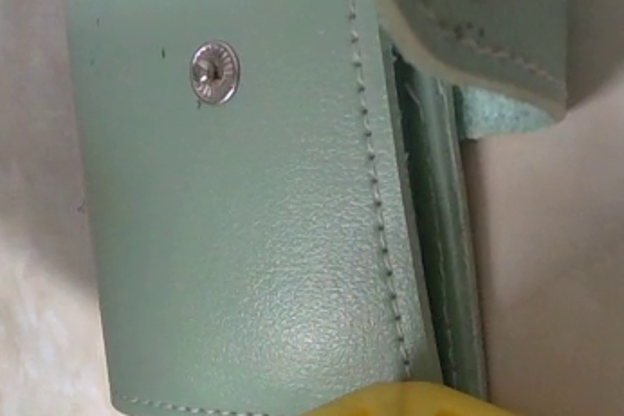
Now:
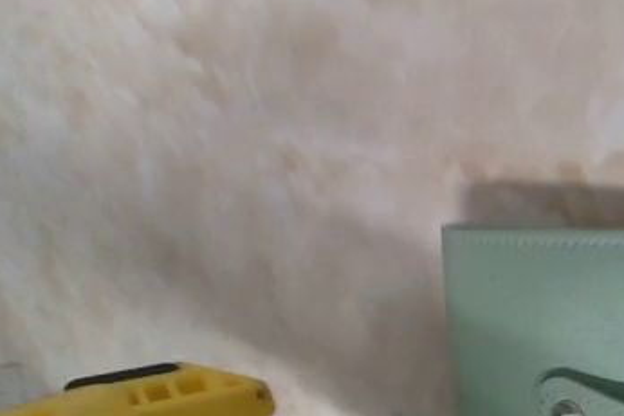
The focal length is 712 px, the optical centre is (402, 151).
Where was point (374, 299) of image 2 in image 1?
[60, 39]
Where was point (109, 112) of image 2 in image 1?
out of view
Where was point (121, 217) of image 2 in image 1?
out of view
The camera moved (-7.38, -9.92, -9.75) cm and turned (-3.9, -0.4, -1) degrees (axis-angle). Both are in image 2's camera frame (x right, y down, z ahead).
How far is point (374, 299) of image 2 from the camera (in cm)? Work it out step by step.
In image 1: (60, 39)
Lens distortion: small
With the camera's turn undone = (60, 39) rotated by (3.9, 0.4, 1) degrees = (64, -17)
Parallax in y = -17 - 299 = -316 px
Pixels from centre = -17 - 151 = -168 px
Depth = (focal length × move down - pixels from centre × move ahead) / parallax = (712 × (-9.92) - (-168) × (-9.75)) / (-316) = (-7063.04 - 1638) / (-316) = -8701.04 / (-316) = 27.5 cm
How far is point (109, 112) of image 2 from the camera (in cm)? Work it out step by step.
In image 1: out of view, so can't triangulate
Estimated depth ≈ 40.7 cm
